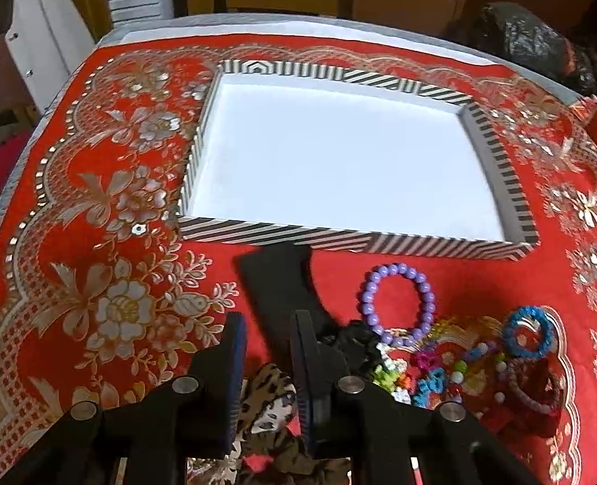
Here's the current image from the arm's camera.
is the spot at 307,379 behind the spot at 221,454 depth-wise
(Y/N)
Y
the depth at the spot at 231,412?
7.3 centimetres
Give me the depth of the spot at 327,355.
9.4 centimetres
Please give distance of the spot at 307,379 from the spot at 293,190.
23.0 centimetres
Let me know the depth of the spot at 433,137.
36.3 centimetres
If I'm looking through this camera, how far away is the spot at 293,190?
29.9 centimetres
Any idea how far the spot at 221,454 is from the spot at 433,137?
39.0 centimetres
